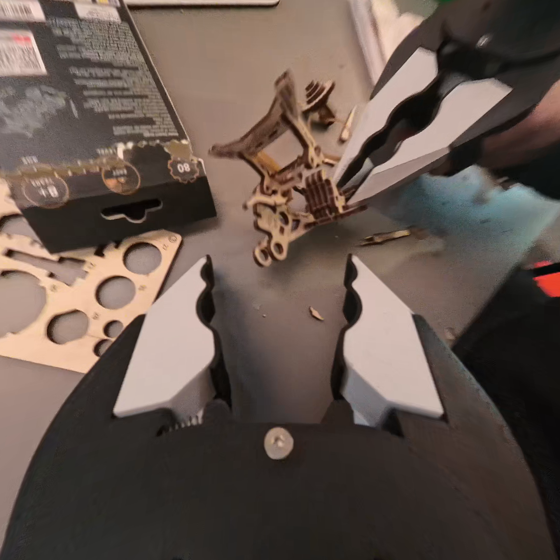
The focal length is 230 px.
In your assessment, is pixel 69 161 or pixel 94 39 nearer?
pixel 69 161

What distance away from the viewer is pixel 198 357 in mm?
72

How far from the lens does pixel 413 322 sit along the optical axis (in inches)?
3.32

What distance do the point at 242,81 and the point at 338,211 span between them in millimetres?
171

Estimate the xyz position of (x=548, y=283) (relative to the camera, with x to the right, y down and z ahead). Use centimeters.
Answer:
(153.1, 2.2, 134.0)

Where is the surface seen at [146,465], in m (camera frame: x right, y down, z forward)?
(-0.026, 0.036, 0.046)

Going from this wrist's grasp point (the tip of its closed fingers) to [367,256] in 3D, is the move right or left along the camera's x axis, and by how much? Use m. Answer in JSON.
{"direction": "right", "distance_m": 0.075}

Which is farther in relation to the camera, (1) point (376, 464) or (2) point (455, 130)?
(2) point (455, 130)

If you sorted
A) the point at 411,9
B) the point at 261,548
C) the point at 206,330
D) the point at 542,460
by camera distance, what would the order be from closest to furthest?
the point at 261,548
the point at 206,330
the point at 542,460
the point at 411,9

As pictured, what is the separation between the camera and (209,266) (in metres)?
0.12

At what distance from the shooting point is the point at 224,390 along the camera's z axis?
137mm

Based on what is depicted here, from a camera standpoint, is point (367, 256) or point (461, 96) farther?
point (367, 256)

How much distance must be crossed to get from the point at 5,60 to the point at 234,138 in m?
0.13

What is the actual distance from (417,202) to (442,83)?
0.329 ft

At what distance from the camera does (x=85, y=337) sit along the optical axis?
125 mm

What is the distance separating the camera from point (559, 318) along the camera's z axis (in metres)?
0.17

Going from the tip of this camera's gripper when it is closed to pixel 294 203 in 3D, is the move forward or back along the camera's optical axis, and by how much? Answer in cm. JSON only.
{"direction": "forward", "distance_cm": 4.4}

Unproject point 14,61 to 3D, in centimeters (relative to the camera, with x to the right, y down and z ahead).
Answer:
(-14.7, -12.0, 13.0)

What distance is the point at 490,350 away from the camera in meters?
0.18

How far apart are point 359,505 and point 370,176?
6.43 inches

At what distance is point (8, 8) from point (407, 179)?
263mm

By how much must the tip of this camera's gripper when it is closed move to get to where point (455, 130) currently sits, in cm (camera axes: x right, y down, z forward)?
(10.4, -7.3, -1.2)

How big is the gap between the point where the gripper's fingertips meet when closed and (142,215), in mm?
87

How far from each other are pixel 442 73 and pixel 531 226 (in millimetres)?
251

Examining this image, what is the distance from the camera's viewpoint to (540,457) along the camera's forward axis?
0.381ft

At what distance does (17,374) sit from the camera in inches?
4.54

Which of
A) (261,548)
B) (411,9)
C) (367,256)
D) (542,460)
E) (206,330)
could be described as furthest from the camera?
(411,9)
